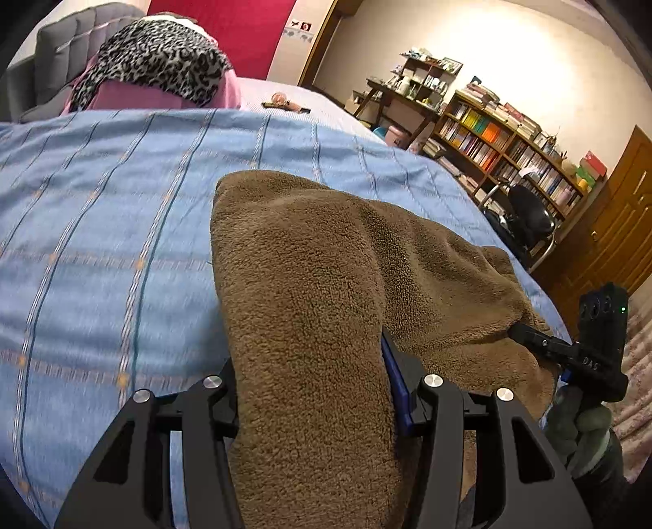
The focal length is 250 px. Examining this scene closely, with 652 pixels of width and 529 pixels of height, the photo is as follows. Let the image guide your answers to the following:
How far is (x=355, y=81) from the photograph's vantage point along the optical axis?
344.7cm

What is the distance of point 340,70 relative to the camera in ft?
12.457

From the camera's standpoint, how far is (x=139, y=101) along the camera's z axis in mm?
541

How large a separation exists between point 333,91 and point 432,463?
5.364 m

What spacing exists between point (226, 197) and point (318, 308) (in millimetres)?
95

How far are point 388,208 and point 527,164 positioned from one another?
7.475 feet

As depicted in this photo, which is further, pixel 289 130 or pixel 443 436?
pixel 289 130

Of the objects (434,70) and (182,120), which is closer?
(182,120)

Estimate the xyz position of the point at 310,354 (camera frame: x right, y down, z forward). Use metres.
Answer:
(-0.004, 0.028, 0.078)

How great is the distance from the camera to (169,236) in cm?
25.9

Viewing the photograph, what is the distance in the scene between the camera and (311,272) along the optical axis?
3.86 inches

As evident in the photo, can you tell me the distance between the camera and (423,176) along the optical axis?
0.681 meters

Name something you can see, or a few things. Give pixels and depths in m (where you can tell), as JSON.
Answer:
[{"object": "black chair", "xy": [529, 219], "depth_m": 1.261}, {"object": "blue patterned bedspread", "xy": [102, 227]}]

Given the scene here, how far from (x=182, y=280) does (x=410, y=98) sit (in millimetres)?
3082

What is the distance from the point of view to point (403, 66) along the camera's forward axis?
95.06 inches

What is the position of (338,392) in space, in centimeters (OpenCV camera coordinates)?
(0.5, 4.0, 7.3)

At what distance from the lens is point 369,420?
71 millimetres

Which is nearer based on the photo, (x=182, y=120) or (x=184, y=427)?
(x=184, y=427)
